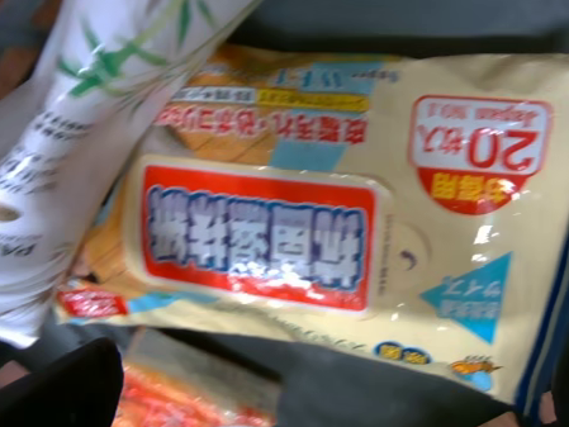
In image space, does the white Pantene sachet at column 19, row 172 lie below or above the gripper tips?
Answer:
above
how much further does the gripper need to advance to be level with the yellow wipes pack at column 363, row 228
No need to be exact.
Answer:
4 centimeters
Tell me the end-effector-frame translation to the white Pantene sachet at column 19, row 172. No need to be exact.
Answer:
left by 8 centimeters, up by 4 centimeters, forward by 3 centimeters
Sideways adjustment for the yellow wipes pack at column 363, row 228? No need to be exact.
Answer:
right by 1 centimeter
